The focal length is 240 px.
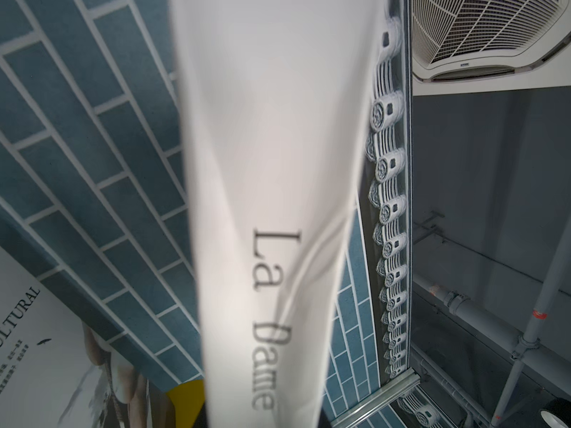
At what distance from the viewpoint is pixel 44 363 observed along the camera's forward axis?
15.0 centimetres

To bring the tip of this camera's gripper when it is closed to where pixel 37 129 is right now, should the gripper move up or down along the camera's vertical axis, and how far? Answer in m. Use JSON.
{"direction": "up", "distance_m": 0.137}

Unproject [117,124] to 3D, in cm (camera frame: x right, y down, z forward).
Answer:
(-17.8, -8.8, 24.2)

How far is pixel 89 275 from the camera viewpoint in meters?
0.279

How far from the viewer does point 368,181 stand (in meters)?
0.413

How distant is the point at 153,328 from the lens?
341 millimetres

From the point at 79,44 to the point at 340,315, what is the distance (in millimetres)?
554

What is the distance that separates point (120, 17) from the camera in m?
0.220

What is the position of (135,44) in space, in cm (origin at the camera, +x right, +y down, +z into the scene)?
(-14.7, -15.3, 23.0)

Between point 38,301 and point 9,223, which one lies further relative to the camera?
point 9,223

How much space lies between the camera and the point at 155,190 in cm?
27.7

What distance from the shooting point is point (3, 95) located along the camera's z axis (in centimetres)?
19.9

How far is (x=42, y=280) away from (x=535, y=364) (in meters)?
2.675

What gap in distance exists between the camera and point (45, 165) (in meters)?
0.228

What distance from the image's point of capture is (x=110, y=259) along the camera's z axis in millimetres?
284

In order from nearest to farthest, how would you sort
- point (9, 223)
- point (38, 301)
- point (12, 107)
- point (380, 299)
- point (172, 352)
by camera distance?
point (38, 301)
point (12, 107)
point (9, 223)
point (172, 352)
point (380, 299)

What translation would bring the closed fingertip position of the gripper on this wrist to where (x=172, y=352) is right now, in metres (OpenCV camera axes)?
(-0.178, 0.158, 0.278)

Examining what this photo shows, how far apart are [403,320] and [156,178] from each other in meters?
0.647

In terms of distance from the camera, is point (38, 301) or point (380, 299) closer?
point (38, 301)

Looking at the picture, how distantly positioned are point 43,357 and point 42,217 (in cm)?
16.1

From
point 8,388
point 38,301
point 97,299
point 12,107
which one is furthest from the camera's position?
point 97,299

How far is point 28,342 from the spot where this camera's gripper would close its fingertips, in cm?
18.7

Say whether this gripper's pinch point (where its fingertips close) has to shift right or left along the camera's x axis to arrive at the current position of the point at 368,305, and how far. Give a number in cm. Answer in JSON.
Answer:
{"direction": "right", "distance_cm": 19.2}

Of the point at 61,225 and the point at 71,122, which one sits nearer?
the point at 71,122

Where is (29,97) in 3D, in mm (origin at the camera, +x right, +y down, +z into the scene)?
(-239, -102, 207)

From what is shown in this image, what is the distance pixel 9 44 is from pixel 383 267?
595 millimetres

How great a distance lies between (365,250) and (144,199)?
387 mm
